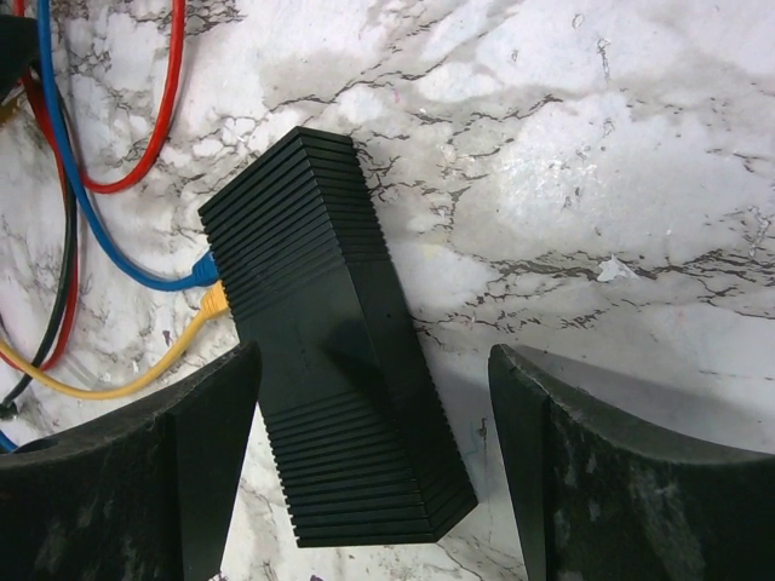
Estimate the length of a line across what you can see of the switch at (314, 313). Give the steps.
Physical size ≈ 13.8 cm
Edges: (260, 157), (396, 544)
Size in pixels = sqrt((396 - 260)^2 + (544 - 157)^2) = 410 px
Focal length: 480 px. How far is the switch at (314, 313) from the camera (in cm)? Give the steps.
Depth = focal length * physical size / size in pixels = 480 * 13.8 / 410 = 16.2 cm
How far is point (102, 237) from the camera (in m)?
0.293
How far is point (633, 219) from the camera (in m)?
0.127
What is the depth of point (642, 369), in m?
0.129
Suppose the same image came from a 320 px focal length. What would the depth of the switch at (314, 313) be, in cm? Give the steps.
Depth = focal length * physical size / size in pixels = 320 * 13.8 / 410 = 10.8 cm
